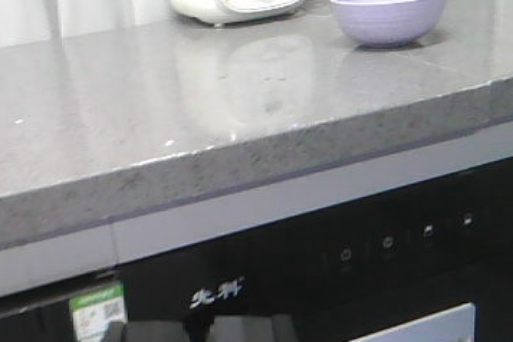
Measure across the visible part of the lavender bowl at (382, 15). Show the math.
True span ≈ 11.7 cm
Opposite edges: (335, 15), (440, 15)
Span in the image = 440 − 335 = 105 px
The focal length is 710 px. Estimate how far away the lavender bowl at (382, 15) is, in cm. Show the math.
Depth = focal length × true span ÷ span in the image = 710 × 11.7 ÷ 105 = 79.1 cm
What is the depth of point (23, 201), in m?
0.559
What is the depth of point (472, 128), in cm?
69.2
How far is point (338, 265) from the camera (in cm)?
70.3
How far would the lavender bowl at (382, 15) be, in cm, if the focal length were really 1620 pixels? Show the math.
Depth = focal length × true span ÷ span in the image = 1620 × 11.7 ÷ 105 = 180.5 cm
